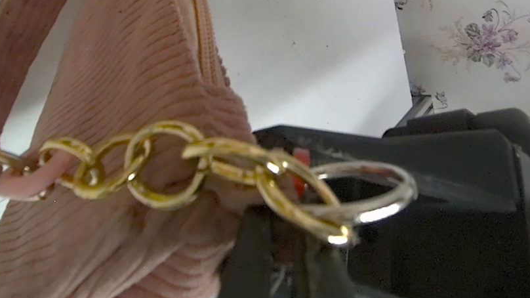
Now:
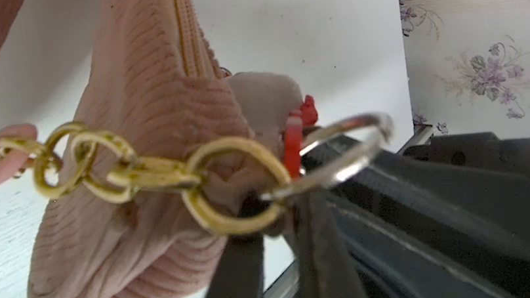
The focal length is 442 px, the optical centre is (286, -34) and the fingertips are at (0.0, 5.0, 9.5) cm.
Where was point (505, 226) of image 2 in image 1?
[482, 187]
